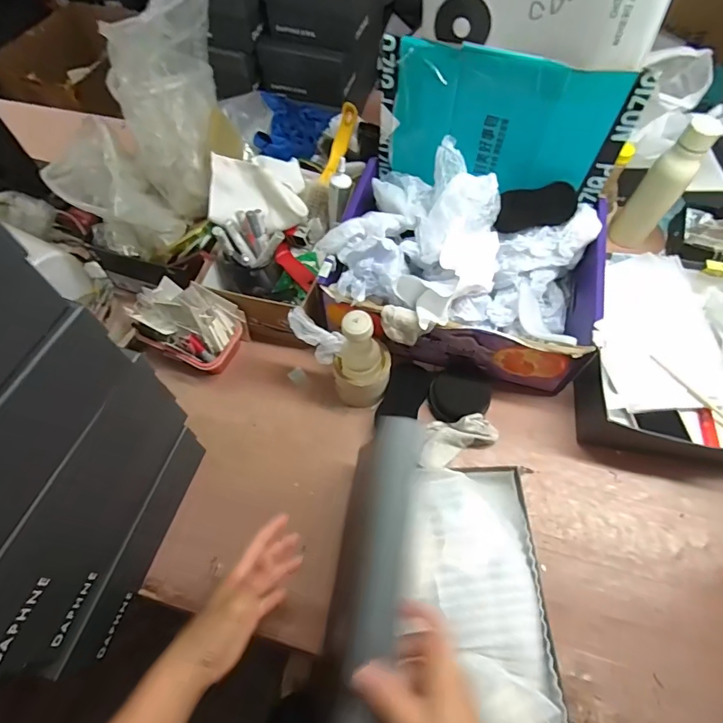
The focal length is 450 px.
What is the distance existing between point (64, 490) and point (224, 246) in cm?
43.3

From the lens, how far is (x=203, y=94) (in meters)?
0.73

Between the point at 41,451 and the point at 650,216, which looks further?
the point at 650,216

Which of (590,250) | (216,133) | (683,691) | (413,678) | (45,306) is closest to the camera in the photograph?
(45,306)

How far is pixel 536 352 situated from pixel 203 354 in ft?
1.65

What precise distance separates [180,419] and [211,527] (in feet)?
0.55

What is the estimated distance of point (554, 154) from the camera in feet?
2.17

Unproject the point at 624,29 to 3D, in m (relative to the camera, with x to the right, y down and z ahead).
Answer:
(0.305, -0.386, 0.517)

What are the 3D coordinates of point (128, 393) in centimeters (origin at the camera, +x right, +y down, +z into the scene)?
(-23.7, 3.3, 45.3)

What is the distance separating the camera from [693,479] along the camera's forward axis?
655 mm

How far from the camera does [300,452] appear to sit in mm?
677

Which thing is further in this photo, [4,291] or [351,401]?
[351,401]

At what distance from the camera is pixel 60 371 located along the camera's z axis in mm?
351

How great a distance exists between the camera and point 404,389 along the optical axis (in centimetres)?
76.2

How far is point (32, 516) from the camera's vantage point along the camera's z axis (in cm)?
37.4

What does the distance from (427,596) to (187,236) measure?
26.36 inches

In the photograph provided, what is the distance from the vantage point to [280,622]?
1.870 ft

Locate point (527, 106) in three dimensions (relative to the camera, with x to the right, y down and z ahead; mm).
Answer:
(232, -356, 623)

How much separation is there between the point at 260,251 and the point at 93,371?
16.40 inches

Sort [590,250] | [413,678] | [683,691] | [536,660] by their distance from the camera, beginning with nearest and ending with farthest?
[413,678] → [536,660] → [683,691] → [590,250]

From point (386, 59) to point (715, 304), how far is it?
639 mm

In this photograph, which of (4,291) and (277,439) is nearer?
(4,291)

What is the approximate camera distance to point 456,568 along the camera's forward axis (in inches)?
20.65
